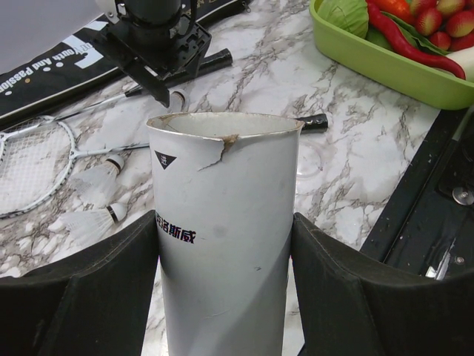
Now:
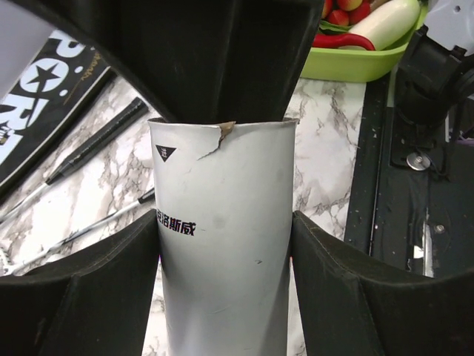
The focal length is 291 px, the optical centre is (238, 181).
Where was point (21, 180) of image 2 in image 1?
[103, 85]
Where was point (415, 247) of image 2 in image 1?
[430, 267]
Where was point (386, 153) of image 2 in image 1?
[434, 178]
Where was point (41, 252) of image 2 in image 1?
[104, 149]
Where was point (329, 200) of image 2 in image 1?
[367, 199]
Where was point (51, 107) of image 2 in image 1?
hidden
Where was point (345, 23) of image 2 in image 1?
[445, 47]
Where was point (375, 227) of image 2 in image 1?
[400, 237]
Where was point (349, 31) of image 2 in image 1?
[447, 56]
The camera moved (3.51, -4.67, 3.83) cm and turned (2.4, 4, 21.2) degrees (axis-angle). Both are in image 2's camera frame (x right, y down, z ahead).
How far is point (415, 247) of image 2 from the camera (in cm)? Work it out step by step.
Same point in image 1: (430, 267)
Lens distortion: small
Without the rotation = (430, 267) rotated by (-2.4, -4, -21.2) degrees = (423, 207)
Disparity in y = 207 - 247 = -40 px
Pixels from centre = 207 - 181 = 26 px
Depth = (focal length · move down - pixels from centre · move ahead) / disparity = (291 · (-4.67) - 26 · 3.83) / (-40) = (-1358.97 - 99.58) / (-40) = -1458.55 / (-40) = 36.5 cm
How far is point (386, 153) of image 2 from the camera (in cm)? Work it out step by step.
Same point in image 1: (434, 178)
Lens distortion: small
Without the rotation = (434, 178) rotated by (-2.4, -4, -21.2) degrees = (394, 126)
Disparity in y = 126 - 153 = -27 px
Pixels from centre = 126 - 181 = -55 px
Depth = (focal length · move down - pixels from centre · move ahead) / disparity = (291 · (-4.67) - (-55) · 3.83) / (-27) = (-1358.97 - (-210.65)) / (-27) = -1148.32 / (-27) = 42.5 cm
